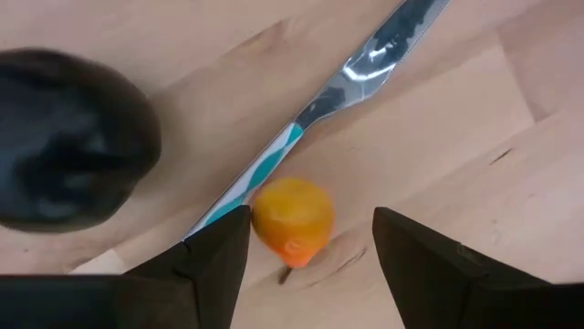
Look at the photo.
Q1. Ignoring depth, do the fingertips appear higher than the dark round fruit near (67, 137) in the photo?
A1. No.

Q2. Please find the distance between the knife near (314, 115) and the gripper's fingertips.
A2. Approximately 1.6 inches.

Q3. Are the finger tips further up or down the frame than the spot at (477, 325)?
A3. The finger tips are further up in the frame.

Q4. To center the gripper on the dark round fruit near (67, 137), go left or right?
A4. Should be left.

